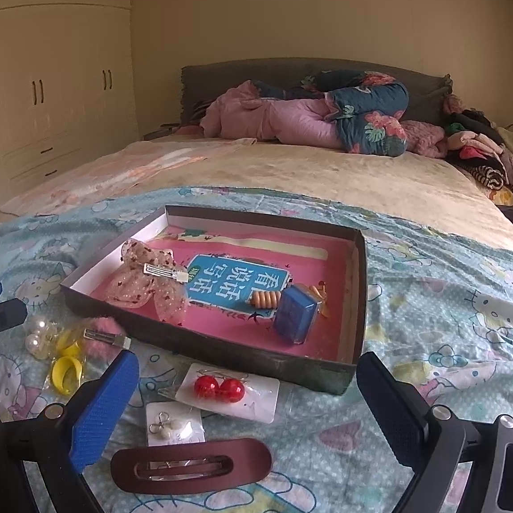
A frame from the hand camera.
Prompt: Locate a sheer spotted bow clip and estimate the distance from the camera (centimetres). Not visible? Then just say 'n/a'.
Response: (x=152, y=285), 24.5 centimeters

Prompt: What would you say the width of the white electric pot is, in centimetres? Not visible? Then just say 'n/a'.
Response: n/a

Prompt: how wide the small blue case is, in centimetres? Not visible? Then just say 'n/a'.
Response: Somewhere near 3.3 centimeters.

Prompt: Find the dark maroon barrette. Give the pixel, then the depth in centimetres. Not visible? Then just say 'n/a'.
Response: (x=192, y=466), 13.8 centimeters

